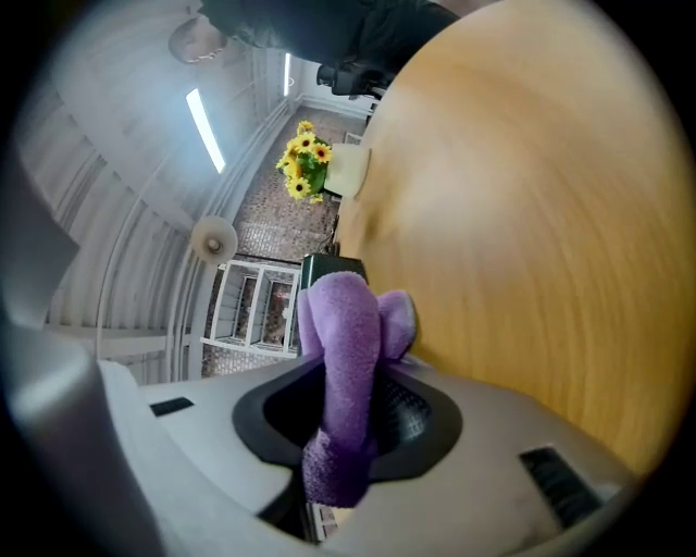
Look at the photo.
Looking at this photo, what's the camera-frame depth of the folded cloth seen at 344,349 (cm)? ~8.7 cm
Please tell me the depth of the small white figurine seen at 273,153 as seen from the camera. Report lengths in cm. not found
